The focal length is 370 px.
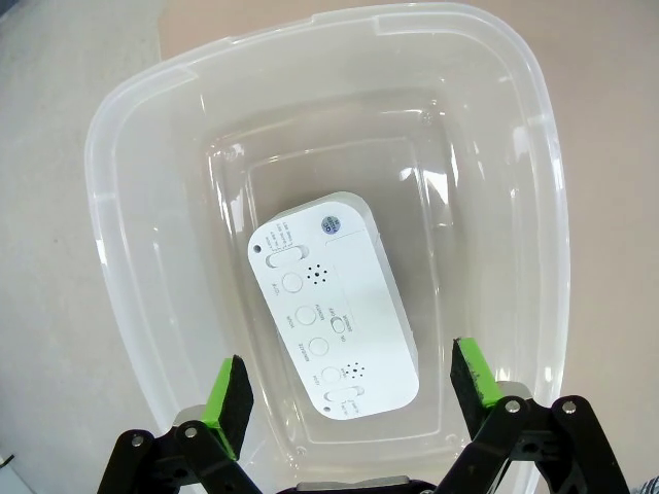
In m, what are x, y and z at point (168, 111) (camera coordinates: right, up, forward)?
(-0.091, 0.080, 0.188)

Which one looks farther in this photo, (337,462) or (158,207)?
(337,462)

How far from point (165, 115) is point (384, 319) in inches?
6.74

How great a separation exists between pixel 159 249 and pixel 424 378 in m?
0.211

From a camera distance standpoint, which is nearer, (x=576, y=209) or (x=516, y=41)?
(x=516, y=41)

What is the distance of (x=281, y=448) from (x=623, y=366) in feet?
1.040

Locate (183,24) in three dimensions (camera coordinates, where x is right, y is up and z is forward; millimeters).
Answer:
(-107, 168, 224)

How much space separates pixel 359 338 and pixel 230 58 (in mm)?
162

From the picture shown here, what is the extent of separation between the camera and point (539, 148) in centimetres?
12.7

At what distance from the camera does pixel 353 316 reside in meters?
0.210

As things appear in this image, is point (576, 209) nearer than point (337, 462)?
Yes

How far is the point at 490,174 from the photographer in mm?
227

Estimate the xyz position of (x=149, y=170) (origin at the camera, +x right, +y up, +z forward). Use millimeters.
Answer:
(-101, 46, 189)

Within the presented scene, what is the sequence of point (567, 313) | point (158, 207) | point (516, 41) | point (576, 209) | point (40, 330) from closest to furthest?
point (516, 41), point (567, 313), point (158, 207), point (576, 209), point (40, 330)

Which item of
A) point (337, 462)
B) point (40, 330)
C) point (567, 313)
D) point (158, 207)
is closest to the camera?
point (567, 313)

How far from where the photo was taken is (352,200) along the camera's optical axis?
218 mm

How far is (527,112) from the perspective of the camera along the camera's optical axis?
0.127 metres

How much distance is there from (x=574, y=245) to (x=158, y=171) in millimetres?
281

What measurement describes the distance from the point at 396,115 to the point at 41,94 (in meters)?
1.710

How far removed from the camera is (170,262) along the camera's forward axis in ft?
0.686

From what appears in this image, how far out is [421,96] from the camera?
0.218m

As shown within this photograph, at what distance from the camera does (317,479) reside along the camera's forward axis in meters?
0.299

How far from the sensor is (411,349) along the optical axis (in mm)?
221
